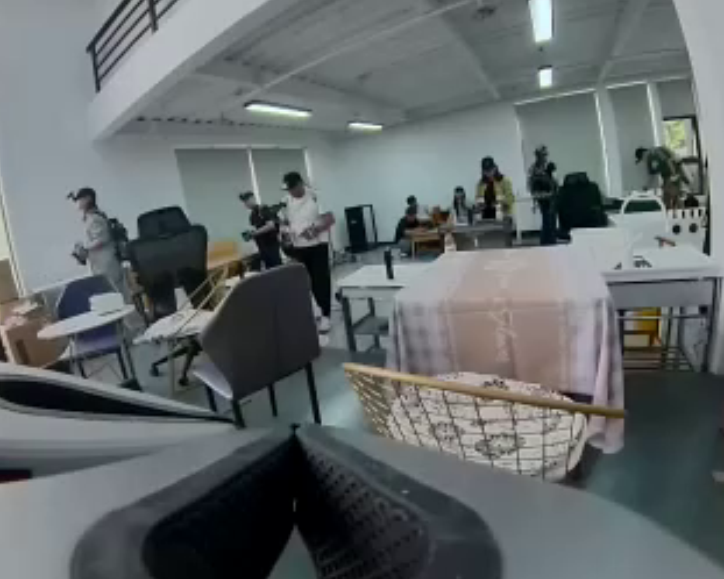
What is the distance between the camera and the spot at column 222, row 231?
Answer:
Approx. 485 centimeters
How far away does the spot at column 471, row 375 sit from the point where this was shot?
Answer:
Approx. 93 centimeters
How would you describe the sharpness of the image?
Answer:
The image is rather soft, with little fine detail visible in the background.
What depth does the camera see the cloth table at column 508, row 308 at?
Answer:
Approx. 95 centimeters
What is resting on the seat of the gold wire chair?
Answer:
A patterned cushion
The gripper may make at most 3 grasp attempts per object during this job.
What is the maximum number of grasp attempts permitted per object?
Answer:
A maximum of 3 grasp attempts is permitted per object.
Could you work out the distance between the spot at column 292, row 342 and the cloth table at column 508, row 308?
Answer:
Approx. 68 centimeters
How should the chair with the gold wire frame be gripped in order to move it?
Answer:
Firmly by its rigid frame
